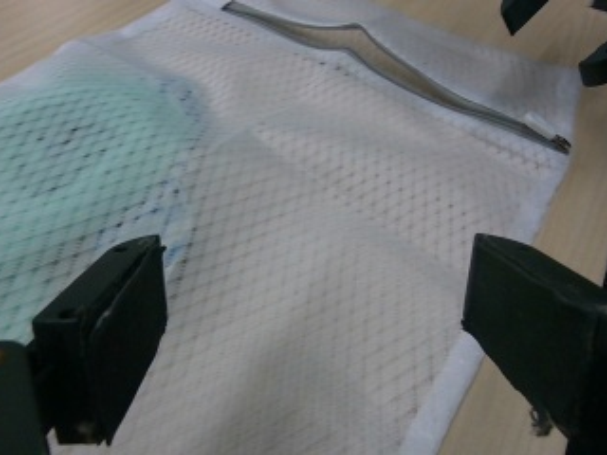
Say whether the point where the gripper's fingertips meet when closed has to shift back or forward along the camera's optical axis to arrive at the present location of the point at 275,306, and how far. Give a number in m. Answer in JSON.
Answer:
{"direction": "forward", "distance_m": 0.055}

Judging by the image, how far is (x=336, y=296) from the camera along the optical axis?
0.174 meters

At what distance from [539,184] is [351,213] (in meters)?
0.108

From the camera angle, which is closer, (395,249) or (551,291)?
(551,291)

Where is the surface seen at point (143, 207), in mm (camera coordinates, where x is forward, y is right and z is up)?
(176, -70, 9)

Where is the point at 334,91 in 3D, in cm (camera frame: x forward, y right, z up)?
(25.2, 1.9, 8.3)

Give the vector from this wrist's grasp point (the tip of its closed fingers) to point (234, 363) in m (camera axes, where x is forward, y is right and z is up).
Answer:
(0.040, -0.030, -0.043)

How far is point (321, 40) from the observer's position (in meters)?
0.285

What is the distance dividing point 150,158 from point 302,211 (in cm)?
7.5

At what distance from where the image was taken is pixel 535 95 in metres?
0.274

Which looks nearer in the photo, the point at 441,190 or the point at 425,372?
the point at 425,372

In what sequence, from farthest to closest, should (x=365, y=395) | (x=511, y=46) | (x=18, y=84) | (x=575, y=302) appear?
(x=511, y=46) > (x=18, y=84) > (x=365, y=395) > (x=575, y=302)

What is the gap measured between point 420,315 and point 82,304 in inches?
5.46

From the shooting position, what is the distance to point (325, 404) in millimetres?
149

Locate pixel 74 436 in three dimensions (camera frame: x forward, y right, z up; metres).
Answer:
(0.066, -0.038, -0.035)

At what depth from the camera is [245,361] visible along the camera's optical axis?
6.08 inches

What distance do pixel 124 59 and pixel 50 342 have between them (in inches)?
8.68

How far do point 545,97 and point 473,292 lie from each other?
0.236 meters

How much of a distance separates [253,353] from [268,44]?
209mm

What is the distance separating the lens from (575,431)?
0.068m

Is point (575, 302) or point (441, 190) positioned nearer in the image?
point (575, 302)

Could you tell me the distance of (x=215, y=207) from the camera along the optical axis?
0.189m

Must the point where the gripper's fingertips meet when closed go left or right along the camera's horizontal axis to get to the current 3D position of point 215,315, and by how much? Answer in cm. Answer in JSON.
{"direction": "left", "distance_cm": 4.0}

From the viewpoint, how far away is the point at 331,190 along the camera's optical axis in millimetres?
206

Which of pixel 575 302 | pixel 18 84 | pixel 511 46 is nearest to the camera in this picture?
pixel 575 302

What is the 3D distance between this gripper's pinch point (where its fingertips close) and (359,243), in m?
0.080

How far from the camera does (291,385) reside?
0.151 m
